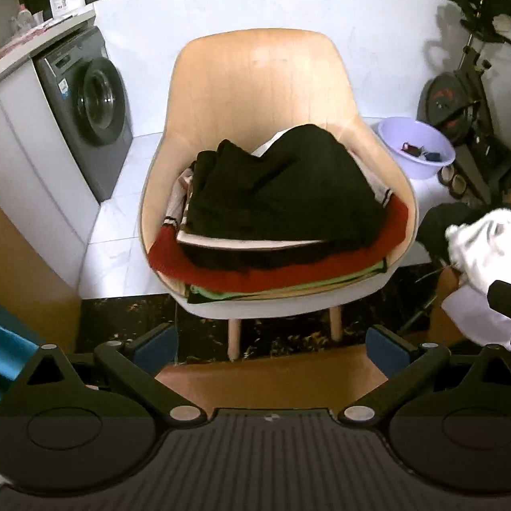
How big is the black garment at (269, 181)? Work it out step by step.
Actual size: about 33.3 cm
Opposite edges: (193, 176), (371, 188)
Apparent size = sqrt((371 - 193)^2 + (188 - 176)^2) = 178 px
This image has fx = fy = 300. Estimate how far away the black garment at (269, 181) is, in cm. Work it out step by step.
Distance from the camera = focal length * actual size / apparent size = 300 * 33.3 / 178 = 56.1 cm
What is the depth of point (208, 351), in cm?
90.7
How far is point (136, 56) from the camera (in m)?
1.289
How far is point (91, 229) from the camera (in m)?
1.209
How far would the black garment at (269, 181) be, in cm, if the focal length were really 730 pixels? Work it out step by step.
Distance from the camera = focal length * actual size / apparent size = 730 * 33.3 / 178 = 136.6 cm
